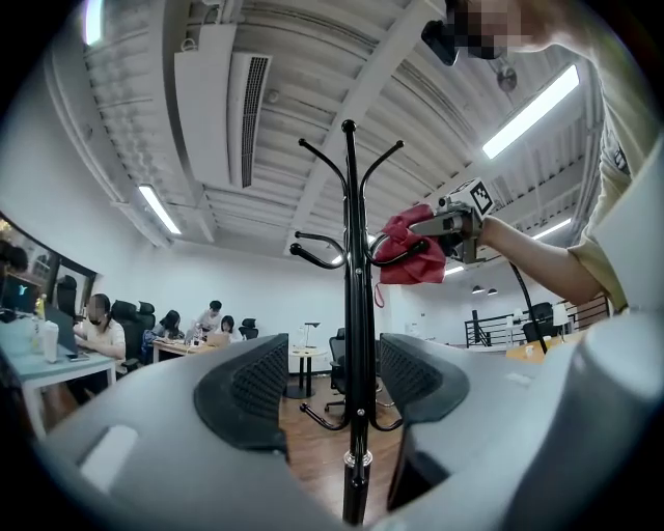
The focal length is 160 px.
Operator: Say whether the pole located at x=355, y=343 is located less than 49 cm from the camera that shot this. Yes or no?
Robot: Yes
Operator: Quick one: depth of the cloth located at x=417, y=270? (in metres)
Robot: 0.258 m
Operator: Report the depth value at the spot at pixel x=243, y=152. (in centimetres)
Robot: 120.3 cm
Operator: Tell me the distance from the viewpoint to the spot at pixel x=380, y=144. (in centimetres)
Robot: 142.6 cm
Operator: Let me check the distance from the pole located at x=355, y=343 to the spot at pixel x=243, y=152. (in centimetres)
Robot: 177.0 cm
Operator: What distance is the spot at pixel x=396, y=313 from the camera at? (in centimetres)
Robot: 399.9 cm
